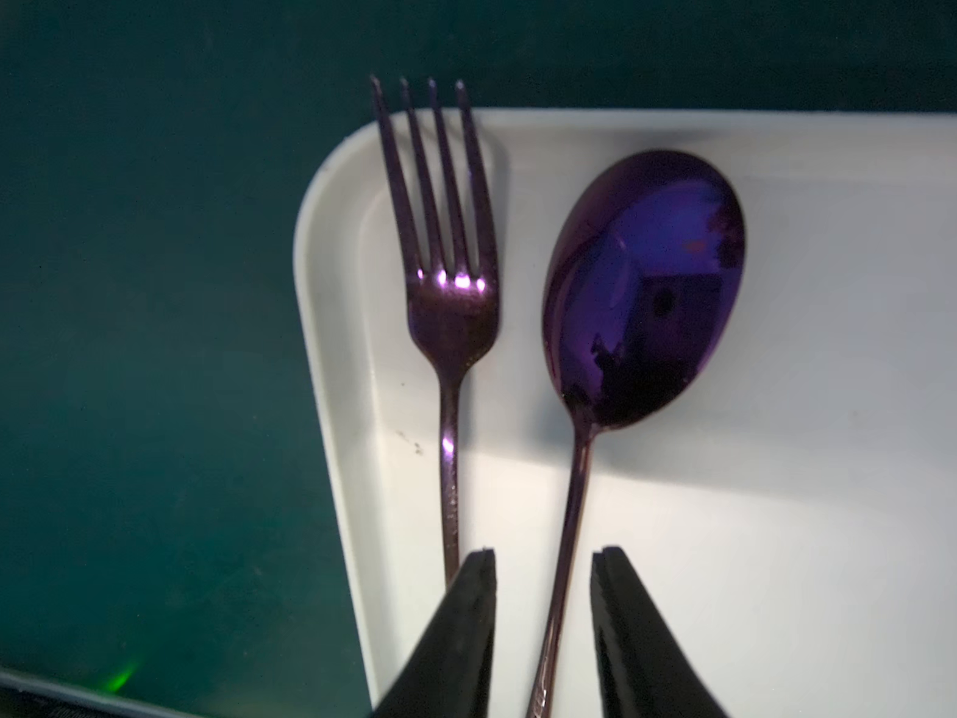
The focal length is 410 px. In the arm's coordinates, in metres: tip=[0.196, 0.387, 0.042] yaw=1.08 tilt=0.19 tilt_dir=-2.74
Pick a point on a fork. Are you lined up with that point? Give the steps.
Fork: pixel (452, 295)
Going straight down, the gripper lands at: (565, 510)
Offset right in the picture ≈ -0.029 m
Offset up in the picture ≈ 0.059 m
Picture right, in the arm's axes = (cos(yaw), sin(yaw)) = (cos(1.08), sin(1.08)) = (0.471, 0.882)
Picture up, in the arm's axes = (-sin(yaw), cos(yaw)) = (-0.882, 0.471)
Move = offset right × picture right + offset up × picture up = -0.029 × (0.471, 0.882) + 0.059 × (-0.882, 0.471) = (-0.066, 0.002) m
Goal = tip + move = (0.196, 0.387) + (-0.066, 0.002) = (0.130, 0.389) m
Distance to move = √((-0.066)² + 0.002²) = 0.066 m
Lined up (within 0.02 m)? 0.066 ≥ 0.02, so no
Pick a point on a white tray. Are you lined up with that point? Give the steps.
White tray: pixel (859, 511)
Going straight down, the gripper lands at: (565, 510)
Offset right in the picture ≈ 0.078 m
Offset up in the picture ≈ 0.007 m
Picture right, in the arm's axes = (cos(yaw), sin(yaw)) = (cos(1.08), sin(1.08)) = (0.471, 0.882)
Picture up, in the arm's axes = (-sin(yaw), cos(yaw)) = (-0.882, 0.471)
Move = offset right × picture right + offset up × picture up = 0.078 × (0.471, 0.882) + 0.007 × (-0.882, 0.471) = (0.031, 0.072) m
Goal = tip + move = (0.196, 0.387) + (0.031, 0.072) = (0.227, 0.459) m
Distance to move = √(0.031² + 0.072²) = 0.078 m
Lined up (within 0.02 m)? 0.078 ≥ 0.02, so no
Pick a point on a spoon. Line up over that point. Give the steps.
Spoon: pixel (647, 257)
Going straight down, the gripper lands at: (565, 510)
Offset right in the picture ≈ 0.015 m
Offset up in the picture ≈ 0.070 m
Picture right, in the arm's axes = (cos(yaw), sin(yaw)) = (cos(1.08), sin(1.08)) = (0.471, 0.882)
Picture up, in the arm's axes = (-sin(yaw), cos(yaw)) = (-0.882, 0.471)
Move = offset right × picture right + offset up × picture up = 0.015 × (0.471, 0.882) + 0.070 × (-0.882, 0.471) = (-0.055, 0.046) m
Goal = tip + move = (0.196, 0.387) + (-0.055, 0.046) = (0.141, 0.433) m
Distance to move = √((-0.055)² + 0.046²) = 0.072 m
Already lined up (within 0.02 m)? 0.072 ≥ 0.02, so no
